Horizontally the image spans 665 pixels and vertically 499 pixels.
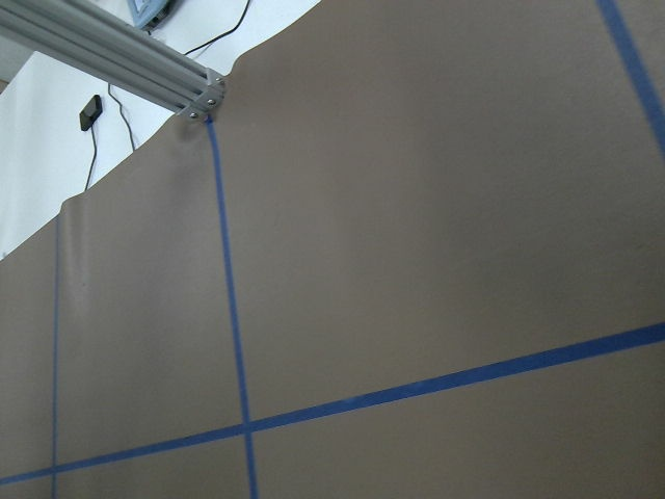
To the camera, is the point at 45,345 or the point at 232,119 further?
the point at 45,345

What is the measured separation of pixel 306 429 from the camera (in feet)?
1.400

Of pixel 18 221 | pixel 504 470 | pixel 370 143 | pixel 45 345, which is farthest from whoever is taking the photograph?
pixel 18 221

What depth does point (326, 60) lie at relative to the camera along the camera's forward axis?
1.591ft

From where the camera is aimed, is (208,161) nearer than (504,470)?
No

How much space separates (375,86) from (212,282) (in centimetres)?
27.3

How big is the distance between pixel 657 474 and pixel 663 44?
264 mm

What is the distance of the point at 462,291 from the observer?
0.361 metres

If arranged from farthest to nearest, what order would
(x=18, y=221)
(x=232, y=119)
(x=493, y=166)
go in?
(x=18, y=221)
(x=232, y=119)
(x=493, y=166)

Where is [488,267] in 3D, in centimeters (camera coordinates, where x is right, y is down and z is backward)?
(11.5, 1.4, -35.2)

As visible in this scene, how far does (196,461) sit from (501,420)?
0.331 metres

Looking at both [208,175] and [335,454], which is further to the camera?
[208,175]

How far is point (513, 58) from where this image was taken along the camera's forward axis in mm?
365

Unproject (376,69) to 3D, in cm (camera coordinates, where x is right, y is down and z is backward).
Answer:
(4.1, -16.6, -44.5)

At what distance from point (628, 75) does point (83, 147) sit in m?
1.030

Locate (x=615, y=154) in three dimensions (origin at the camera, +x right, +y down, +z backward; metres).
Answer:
(0.185, -0.061, -0.313)

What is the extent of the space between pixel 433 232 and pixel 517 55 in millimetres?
148

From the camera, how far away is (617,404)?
0.953ft

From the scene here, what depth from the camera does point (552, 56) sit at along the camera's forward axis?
348 mm

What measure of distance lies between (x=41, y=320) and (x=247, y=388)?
494 millimetres

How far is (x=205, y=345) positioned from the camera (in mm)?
527

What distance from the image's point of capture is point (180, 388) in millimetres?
542

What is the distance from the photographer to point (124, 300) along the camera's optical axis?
0.640 m
